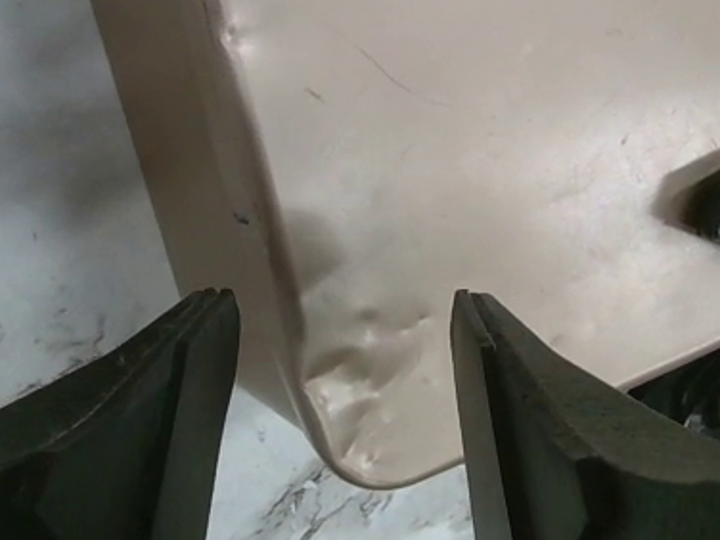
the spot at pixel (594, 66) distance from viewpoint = 6.8 in
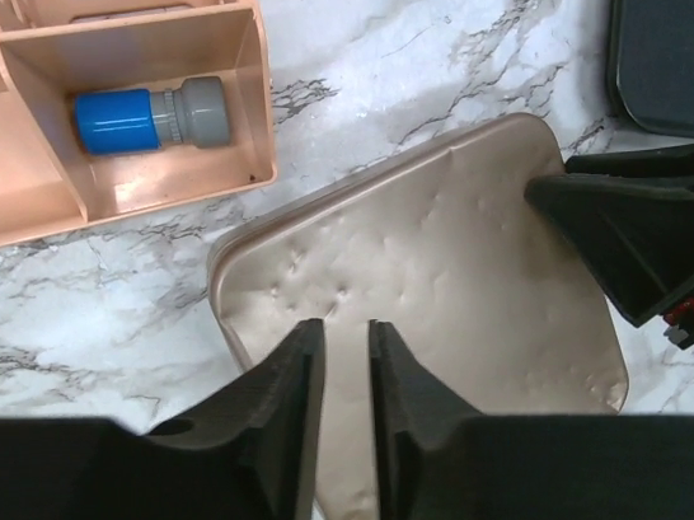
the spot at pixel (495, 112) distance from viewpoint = 12.0 in
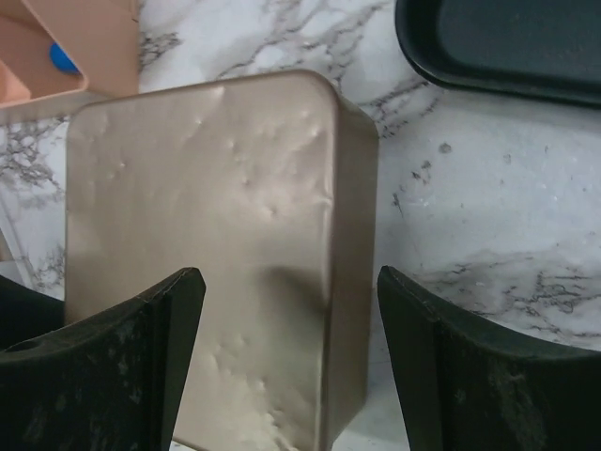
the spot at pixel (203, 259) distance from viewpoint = 7.1 in
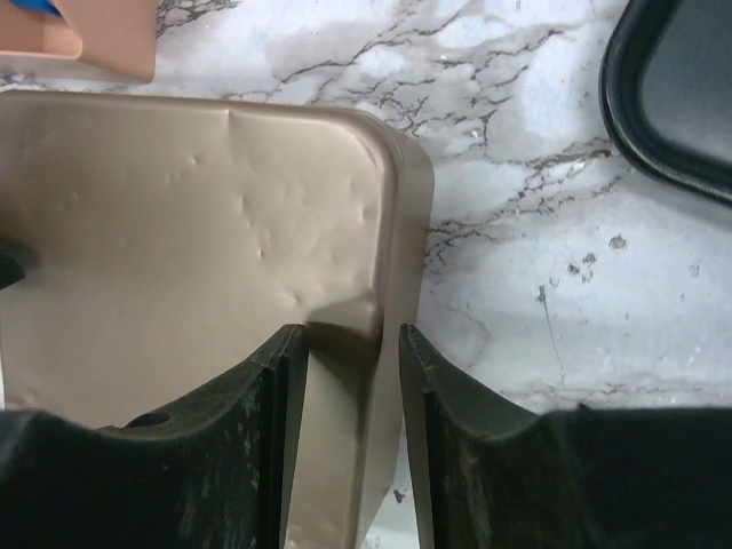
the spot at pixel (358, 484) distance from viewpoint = 6.2 in
